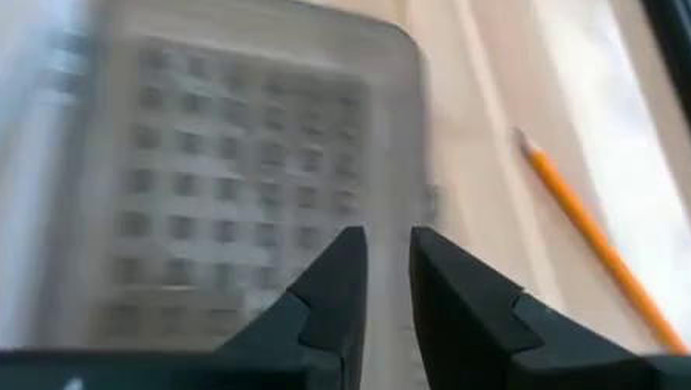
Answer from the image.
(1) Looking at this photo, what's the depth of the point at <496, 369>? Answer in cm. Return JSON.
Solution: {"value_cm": 6.4}
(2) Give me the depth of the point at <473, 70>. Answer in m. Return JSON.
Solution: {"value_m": 0.277}
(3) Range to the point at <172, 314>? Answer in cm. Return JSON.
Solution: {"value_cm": 18.7}
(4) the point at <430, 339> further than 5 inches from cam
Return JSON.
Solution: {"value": false}
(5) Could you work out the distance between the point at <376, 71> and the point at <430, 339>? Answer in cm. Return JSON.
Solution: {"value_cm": 18.3}
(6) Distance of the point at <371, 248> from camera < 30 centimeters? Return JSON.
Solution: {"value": true}
